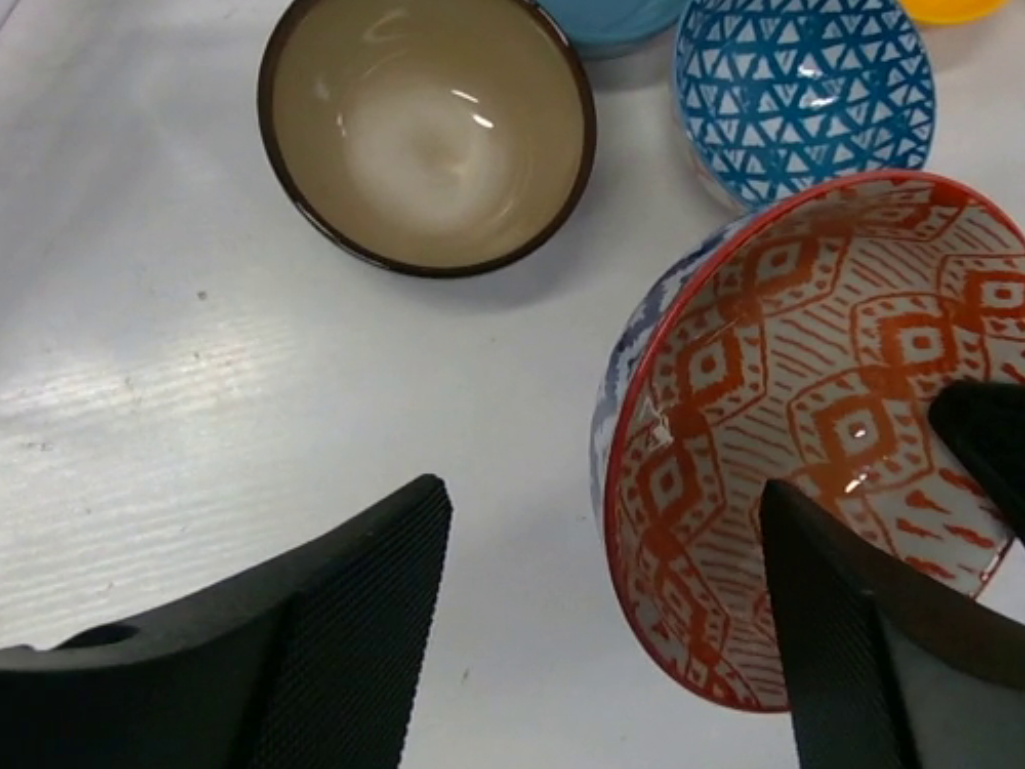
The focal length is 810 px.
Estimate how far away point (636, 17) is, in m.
0.341
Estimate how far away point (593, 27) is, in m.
0.343
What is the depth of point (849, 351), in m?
0.208
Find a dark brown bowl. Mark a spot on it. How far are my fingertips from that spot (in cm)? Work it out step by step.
Where the fingertips would meet: at (600, 494), depth ≈ 14.9 cm
Dark brown bowl: at (427, 113), depth ≈ 31.7 cm
Ahead = object depth - fingertip depth = 31.7 - 14.9 = 16.8 cm
Right of the fingertips ≈ -7.5 cm
Down from the fingertips ≈ -13.1 cm
Distance = √(ahead² + right² + down²) = √(16.8² + (-7.5)² + (-13.1)²) = 22.6 cm
